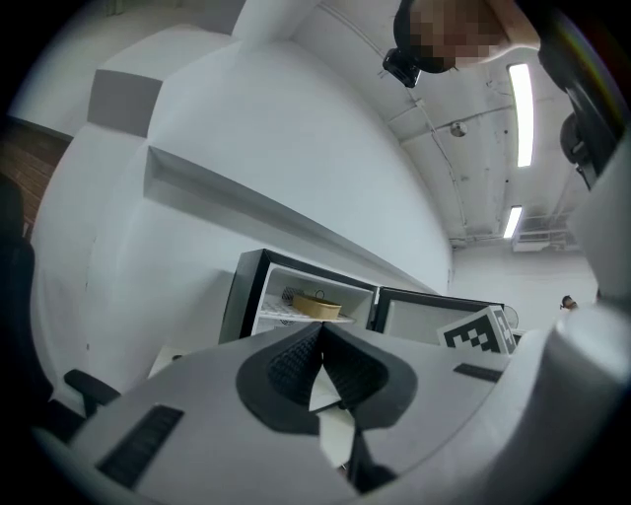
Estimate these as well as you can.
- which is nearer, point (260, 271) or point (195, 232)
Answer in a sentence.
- Point (260, 271) is in front.
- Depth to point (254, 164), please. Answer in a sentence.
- That's 546 mm.
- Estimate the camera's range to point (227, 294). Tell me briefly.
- Approximately 614 mm.
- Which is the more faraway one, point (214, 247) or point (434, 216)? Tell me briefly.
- Point (434, 216).
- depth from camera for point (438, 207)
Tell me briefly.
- 2498 mm from the camera.
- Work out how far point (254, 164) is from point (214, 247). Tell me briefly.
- About 406 mm.
